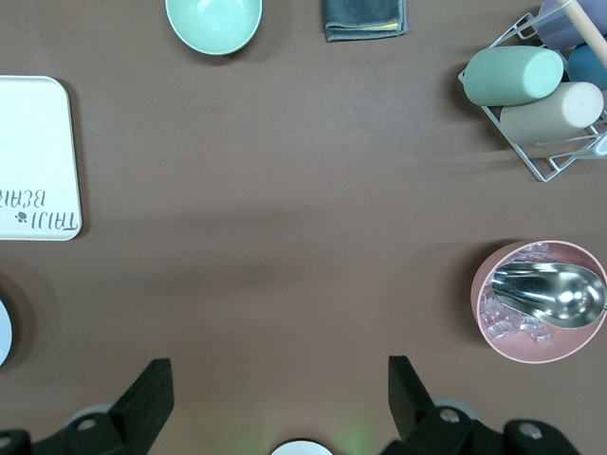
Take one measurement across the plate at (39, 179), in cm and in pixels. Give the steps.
Physical size ≈ 26.6 cm
Edge pixels: (40, 77), (40, 239)
Apparent size = 239 - 77 = 162 px
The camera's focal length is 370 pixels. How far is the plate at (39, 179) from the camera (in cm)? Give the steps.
Distance from the camera = focal length × physical size / apparent size = 370 × 26.6 / 162 = 60.8 cm
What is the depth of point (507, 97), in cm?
46.8
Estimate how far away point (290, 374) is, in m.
0.678
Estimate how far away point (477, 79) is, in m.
0.494
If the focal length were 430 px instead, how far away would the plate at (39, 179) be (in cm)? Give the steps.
Distance from the camera = focal length × physical size / apparent size = 430 × 26.6 / 162 = 70.6 cm
